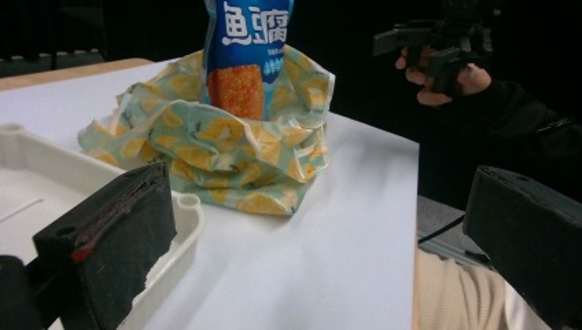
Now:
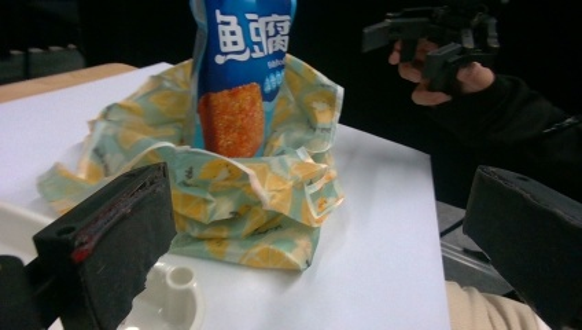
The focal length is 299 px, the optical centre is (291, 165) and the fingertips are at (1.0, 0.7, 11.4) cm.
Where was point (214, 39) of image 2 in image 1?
[222, 25]
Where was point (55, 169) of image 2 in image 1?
[93, 125]
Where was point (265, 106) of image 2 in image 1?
[265, 87]
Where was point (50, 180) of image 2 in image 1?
[88, 134]
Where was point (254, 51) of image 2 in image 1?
[255, 38]
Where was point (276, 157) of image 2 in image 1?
[270, 122]
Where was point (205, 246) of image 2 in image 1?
[208, 193]
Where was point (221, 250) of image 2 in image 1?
[221, 197]
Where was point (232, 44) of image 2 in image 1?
[237, 30]
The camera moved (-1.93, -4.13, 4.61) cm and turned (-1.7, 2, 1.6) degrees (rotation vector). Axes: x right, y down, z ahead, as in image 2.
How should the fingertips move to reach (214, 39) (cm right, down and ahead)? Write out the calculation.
Same point in image 1: (222, 25)
Lens distortion: small
Without the rotation = (222, 25) rotated by (1.7, -2, -1.6) degrees = (206, 15)
Disparity in y = 15 - 39 = -24 px
Pixels from centre = 15 - 165 = -150 px
Depth = (focal length × move down - pixels from centre × move ahead) / disparity = (299 × (-4.13) - (-150) × 4.61) / (-24) = (-1234.87 - (-691.5)) / (-24) = -543.37 / (-24) = 22.6 cm
Right of the camera = (x - centre x) × depth / focal length = (214 - 291) × 22.6 / 299 = -5.8 cm
Down from the camera = (y - centre y) × depth / focal length = (39 - 165) × 22.6 / 299 = -9.5 cm
From the fingertips = (right, down, depth) - fingertips = (-5.8, -9.5, 22.6) - (1.0, 0.7, 11.4) = (-6.8, -10.2, 11.2) cm
Between the fingers? no
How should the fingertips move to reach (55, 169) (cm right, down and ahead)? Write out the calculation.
Same point in image 1: (93, 125)
Lens distortion: small
Without the rotation = (93, 125) rotated by (1.7, -2, -1.6) degrees = (76, 121)
Disparity in y = 121 - 169 = -48 px
Pixels from centre = 121 - 165 = -44 px
Depth = (focal length × move down - pixels from centre × move ahead) / disparity = (299 × (-4.13) - (-44) × 4.61) / (-48) = (-1234.87 - (-202.84)) / (-48) = -1032.03 / (-48) = 21.5 cm
Right of the camera = (x - centre x) × depth / focal length = (55 - 291) × 21.5 / 299 = -17.0 cm
Down from the camera = (y - centre y) × depth / focal length = (169 - 165) × 21.5 / 299 = 0.3 cm
From the fingertips = (right, down, depth) - fingertips = (-17.0, 0.3, 21.5) - (1.0, 0.7, 11.4) = (-18.0, -0.4, 10.1) cm
Between the fingers? no
